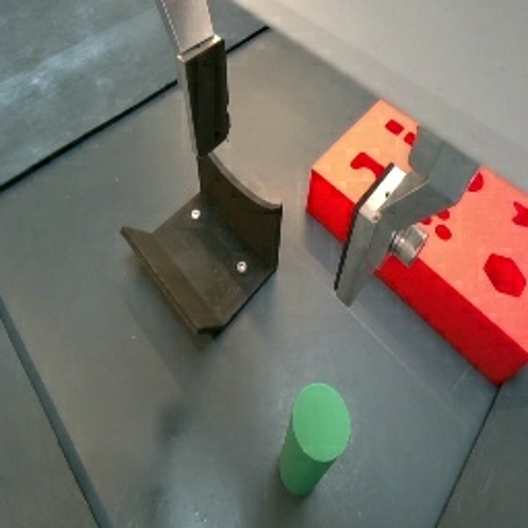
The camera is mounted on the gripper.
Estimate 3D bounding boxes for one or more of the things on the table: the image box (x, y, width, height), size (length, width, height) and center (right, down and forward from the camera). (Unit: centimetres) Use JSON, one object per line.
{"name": "green cylinder", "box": [278, 384, 73, 111], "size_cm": [3.3, 3.2, 10.0], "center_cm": [3.0, 9.6, 22.0]}
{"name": "black plastic holder", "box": [122, 155, 161, 179], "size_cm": [11.8, 10.6, 6.2], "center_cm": [-6.3, -1.6, 32.0]}

